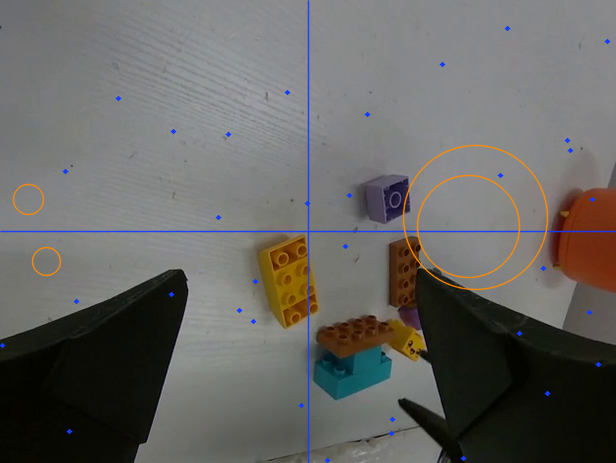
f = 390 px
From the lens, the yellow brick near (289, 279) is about 26.8 centimeters away.
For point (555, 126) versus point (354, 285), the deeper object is point (555, 126).
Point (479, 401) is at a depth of 9.3 centimeters.
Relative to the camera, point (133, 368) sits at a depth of 10.8 centimeters.
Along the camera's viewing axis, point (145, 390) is 11.6 centimeters out.
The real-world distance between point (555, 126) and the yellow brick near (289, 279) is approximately 44.2 centimeters.
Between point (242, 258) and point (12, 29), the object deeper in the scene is point (242, 258).
